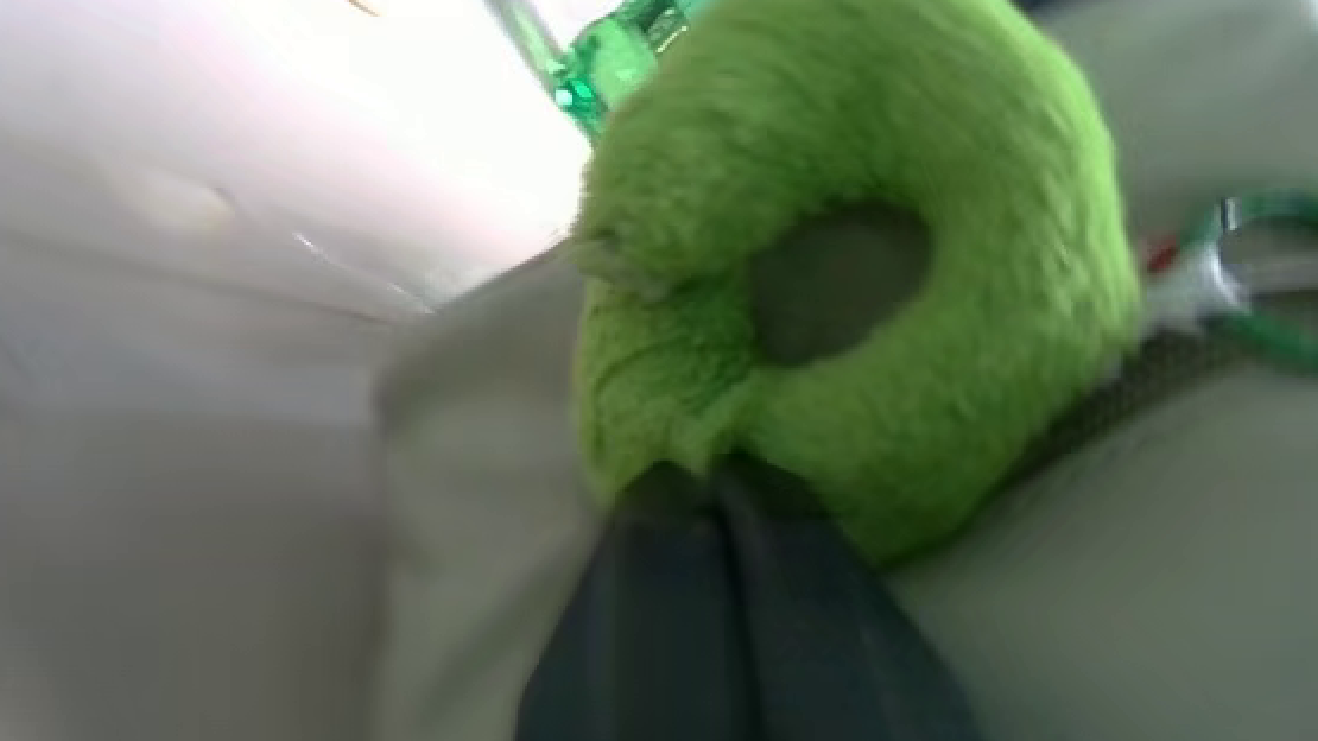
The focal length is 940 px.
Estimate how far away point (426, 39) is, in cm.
36.9
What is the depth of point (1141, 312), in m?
0.08
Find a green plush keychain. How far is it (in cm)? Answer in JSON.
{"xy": [865, 84], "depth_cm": 8.6}
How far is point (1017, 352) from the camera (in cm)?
8.2
